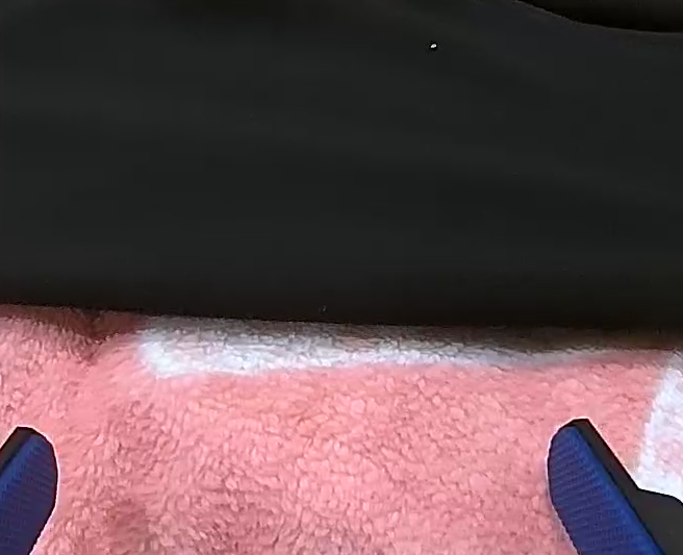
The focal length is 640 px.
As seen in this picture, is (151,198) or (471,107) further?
(471,107)

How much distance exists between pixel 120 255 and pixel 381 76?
10.9 centimetres

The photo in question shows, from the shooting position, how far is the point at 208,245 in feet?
0.49

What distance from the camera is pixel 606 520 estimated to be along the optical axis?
90mm

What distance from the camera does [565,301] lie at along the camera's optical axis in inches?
5.56

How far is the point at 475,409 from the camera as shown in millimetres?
128

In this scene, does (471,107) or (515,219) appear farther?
(471,107)

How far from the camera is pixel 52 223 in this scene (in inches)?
6.27

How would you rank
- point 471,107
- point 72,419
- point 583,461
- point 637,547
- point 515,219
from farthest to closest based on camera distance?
point 471,107
point 515,219
point 72,419
point 583,461
point 637,547

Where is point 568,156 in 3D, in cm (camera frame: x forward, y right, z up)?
(17.9, 6.7, 3.5)

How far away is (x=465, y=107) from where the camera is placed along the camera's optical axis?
19.6 cm

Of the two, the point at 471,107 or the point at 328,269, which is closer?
the point at 328,269

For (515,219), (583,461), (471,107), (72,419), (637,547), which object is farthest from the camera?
(471,107)

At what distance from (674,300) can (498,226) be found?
0.156 ft

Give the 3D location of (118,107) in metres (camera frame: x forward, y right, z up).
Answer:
(0.194, -0.071, 0.054)

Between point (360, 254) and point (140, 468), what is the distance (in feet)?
0.22

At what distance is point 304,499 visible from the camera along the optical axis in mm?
117

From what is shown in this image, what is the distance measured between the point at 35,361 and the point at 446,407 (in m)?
0.10

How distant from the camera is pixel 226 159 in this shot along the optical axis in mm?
170

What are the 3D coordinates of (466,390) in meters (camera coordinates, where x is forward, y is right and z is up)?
(0.131, 0.026, -0.023)

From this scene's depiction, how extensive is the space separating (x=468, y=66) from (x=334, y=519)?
162 millimetres

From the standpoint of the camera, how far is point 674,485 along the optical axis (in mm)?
117

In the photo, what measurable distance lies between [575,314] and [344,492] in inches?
2.58
